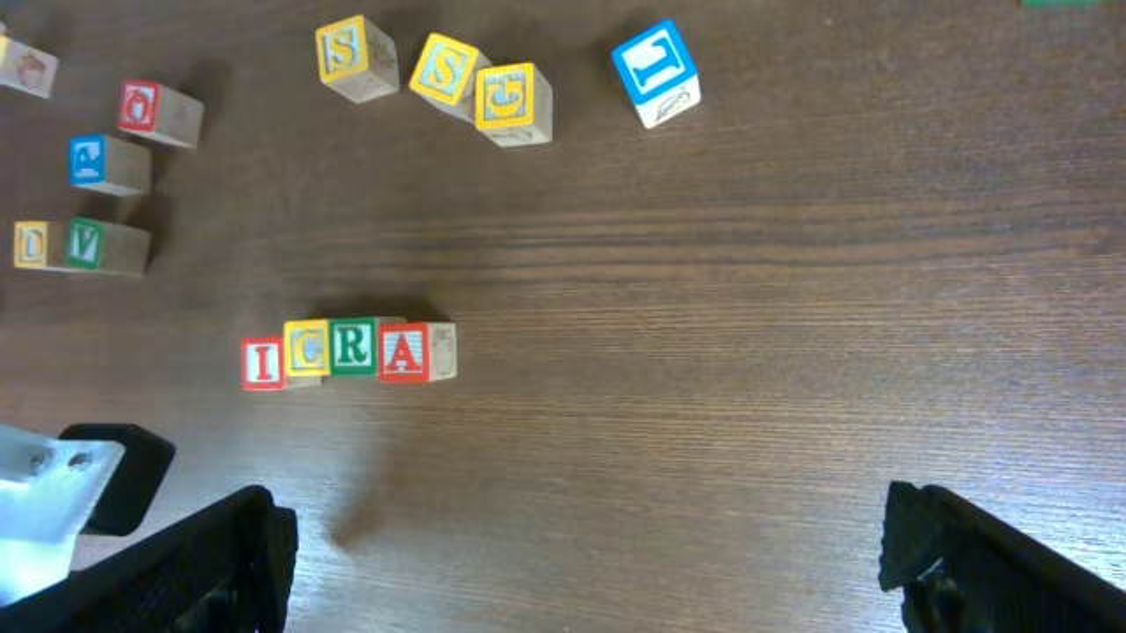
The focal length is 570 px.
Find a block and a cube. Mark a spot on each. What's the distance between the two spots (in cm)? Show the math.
Block: pixel (655, 62), depth ≈ 25.7 cm
Cube: pixel (358, 58), depth ≈ 30.5 cm
Offset in the image plane ≈ 15.3 cm
Depth offset = 30.5 - 25.7 = 4.8 cm
Straight-line distance = √(offset in the image plane² + depth offset²) = √(15.3² + 4.8²) = 16.0 cm
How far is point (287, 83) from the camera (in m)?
0.354
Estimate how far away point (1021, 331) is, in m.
0.240
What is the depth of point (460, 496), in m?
0.315
